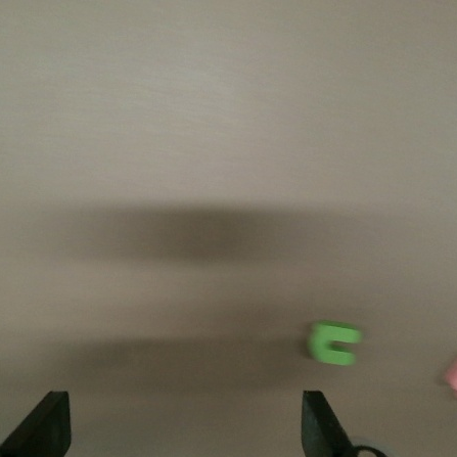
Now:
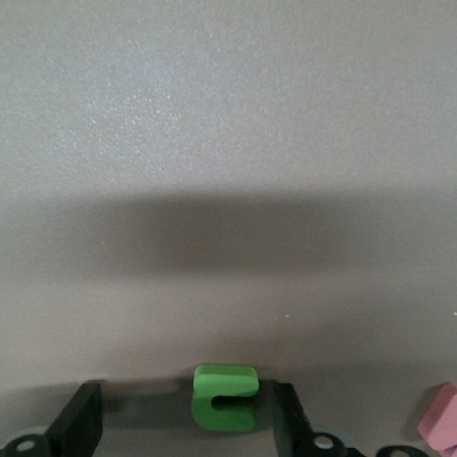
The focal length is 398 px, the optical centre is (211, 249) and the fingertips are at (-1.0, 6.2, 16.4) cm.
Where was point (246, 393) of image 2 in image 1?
[351, 340]
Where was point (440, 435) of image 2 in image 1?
out of view
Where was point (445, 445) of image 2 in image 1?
out of view
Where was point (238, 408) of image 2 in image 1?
[343, 350]
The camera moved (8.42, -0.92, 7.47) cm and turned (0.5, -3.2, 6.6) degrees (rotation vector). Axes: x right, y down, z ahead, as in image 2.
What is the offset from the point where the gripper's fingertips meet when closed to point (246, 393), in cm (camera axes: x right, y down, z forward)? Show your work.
Match in image 1: (351, 340)
Lens distortion: small
Corrected for the turn = (351, 340) rotated by (-0.5, 3.2, -6.6) degrees = (387, 327)
Parallax in x = 387 - 246 = 141 px
Pixels from centre = 387 - 211 = 176 px
Depth = (focal length · move right - pixels from centre · move ahead) / parallax = (398 · 8.42 - 176 · 7.47) / 141 = (3351.16 - 1314.72) / 141 = 2036.44 / 141 = 14.4 cm
Right of the camera = (x - centre x) · depth / focal length = (246 - 211) · 14.4 / 398 = 1.3 cm
Down from the camera = (y - centre y) · depth / focal length = (393 - 249) · 14.4 / 398 = 5.2 cm
From the fingertips = (right, down, depth) - fingertips = (1.3, 5.2, 14.4) - (-1.0, 6.2, 16.4) = (2.3, -1.0, -2.0) cm
Between the fingers? maybe
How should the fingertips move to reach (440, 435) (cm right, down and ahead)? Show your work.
Match in image 1: out of view, so can't triangulate
Depth ≈ 14.9 cm
Right of the camera = (x - centre x) · depth / focal length = (440 - 211) · 14.9 / 398 = 8.6 cm
Down from the camera = (y - centre y) · depth / focal length = (435 - 249) · 14.9 / 398 = 7.0 cm
From the fingertips = (right, down, depth) - fingertips = (8.6, 7.0, 14.9) - (-1.0, 6.2, 16.4) = (9.6, 0.8, -1.5) cm
Between the fingers? no
